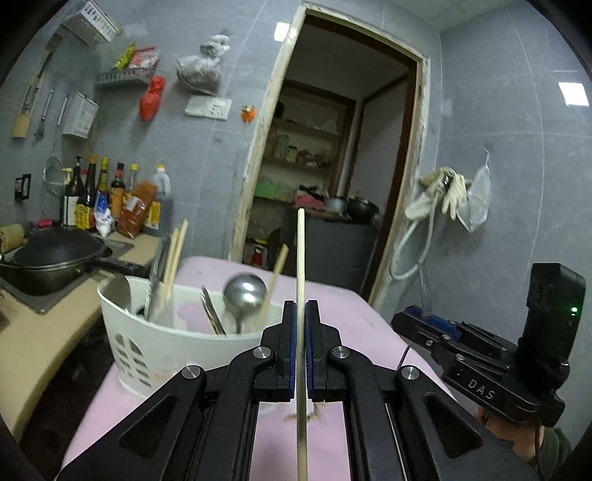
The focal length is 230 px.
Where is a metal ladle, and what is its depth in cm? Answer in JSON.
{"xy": [245, 291], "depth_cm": 21.5}
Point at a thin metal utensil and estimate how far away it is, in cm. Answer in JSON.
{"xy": [210, 311], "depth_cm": 20.2}
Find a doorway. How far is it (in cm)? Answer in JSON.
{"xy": [370, 121], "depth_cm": 169.6}
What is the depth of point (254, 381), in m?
0.07
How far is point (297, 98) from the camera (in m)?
1.93
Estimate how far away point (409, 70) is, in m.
0.89
